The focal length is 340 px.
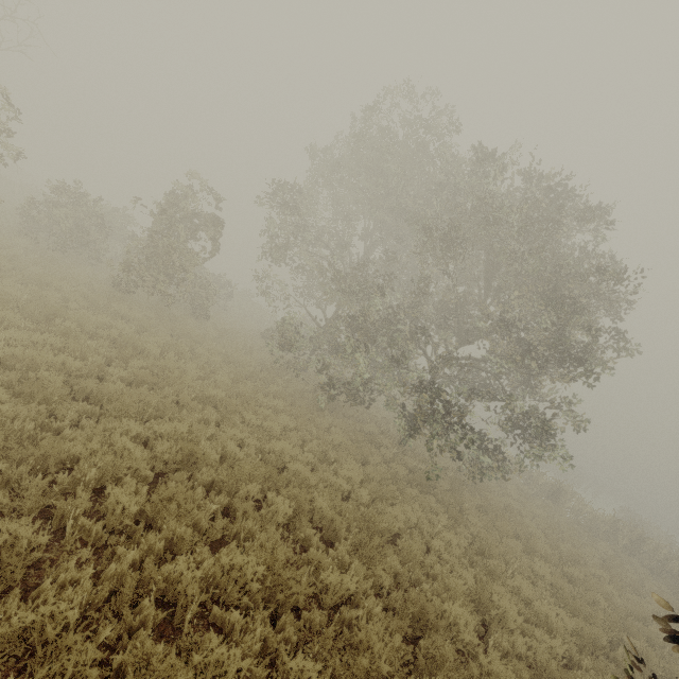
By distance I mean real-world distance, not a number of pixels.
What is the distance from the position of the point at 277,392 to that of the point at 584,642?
34.5 feet

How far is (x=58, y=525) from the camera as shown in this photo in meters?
4.28

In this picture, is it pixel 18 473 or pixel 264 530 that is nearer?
pixel 18 473

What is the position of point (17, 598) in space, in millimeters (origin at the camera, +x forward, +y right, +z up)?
(3059, -2901, -2337)

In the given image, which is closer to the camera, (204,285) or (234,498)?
(234,498)

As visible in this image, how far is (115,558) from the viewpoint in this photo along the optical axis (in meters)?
4.22

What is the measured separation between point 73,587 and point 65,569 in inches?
20.4

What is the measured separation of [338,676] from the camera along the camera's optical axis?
4117 millimetres

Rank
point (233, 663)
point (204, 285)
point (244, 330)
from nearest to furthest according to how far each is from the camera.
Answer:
point (233, 663) < point (204, 285) < point (244, 330)

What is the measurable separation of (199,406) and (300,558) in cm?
459

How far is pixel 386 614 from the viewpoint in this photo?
17.8ft

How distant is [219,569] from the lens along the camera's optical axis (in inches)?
176

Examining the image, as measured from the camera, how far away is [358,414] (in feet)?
52.8

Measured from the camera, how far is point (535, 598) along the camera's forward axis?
8461mm

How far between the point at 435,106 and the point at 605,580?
20.0 meters

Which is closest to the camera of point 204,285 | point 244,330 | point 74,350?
point 74,350

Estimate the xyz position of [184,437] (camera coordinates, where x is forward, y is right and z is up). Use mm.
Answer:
(7254, -3321, -2097)

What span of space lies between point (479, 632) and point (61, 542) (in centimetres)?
724

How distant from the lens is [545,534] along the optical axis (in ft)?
43.4

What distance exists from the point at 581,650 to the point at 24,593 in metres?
10.3

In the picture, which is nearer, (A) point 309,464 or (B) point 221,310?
(A) point 309,464

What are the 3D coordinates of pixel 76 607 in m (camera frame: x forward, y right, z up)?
(3.40, -2.63, -2.69)
